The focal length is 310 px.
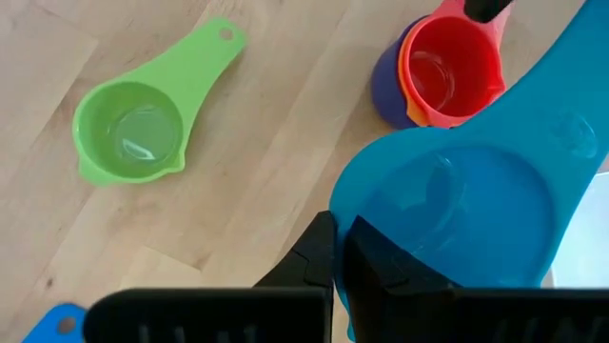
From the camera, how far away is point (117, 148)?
201 mm

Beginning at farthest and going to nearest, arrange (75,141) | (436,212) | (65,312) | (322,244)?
(65,312) > (75,141) > (436,212) > (322,244)

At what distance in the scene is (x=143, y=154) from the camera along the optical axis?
207 millimetres

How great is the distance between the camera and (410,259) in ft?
0.224

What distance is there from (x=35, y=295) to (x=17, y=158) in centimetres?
9.0

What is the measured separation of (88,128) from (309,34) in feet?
0.557

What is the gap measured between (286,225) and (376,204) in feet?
0.473

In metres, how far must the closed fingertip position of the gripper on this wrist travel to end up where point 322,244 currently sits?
0.034

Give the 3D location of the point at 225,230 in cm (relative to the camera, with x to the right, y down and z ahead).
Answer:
(-6.0, 4.1, 22.9)

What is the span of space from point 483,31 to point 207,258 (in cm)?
25.3

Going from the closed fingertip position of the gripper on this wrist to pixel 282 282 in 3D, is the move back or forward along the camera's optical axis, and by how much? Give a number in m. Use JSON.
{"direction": "back", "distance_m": 0.050}

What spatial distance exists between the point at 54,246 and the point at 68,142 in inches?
2.75

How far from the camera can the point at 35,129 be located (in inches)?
7.90

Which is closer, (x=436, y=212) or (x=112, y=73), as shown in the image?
(x=436, y=212)

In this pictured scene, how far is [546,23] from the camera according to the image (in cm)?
30.4

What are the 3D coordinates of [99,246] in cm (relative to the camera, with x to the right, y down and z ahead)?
(-14.2, 4.9, 20.9)

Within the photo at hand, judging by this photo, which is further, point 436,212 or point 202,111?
point 202,111

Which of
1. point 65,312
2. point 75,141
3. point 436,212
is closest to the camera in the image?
point 436,212

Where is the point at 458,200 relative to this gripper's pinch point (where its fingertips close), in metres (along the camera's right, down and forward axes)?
(0.039, -0.011, -0.010)

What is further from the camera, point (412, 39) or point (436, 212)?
point (412, 39)

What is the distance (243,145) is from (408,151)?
0.161m

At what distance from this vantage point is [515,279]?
0.097m

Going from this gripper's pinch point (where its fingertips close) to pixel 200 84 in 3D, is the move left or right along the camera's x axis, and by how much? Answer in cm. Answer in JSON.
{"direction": "left", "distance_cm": 7.9}

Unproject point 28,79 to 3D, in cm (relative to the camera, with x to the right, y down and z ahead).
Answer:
(-18.3, -6.2, 20.0)

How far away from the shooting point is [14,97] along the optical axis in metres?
0.198

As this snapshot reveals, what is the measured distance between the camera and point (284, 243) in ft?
0.786

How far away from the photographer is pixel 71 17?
0.206m
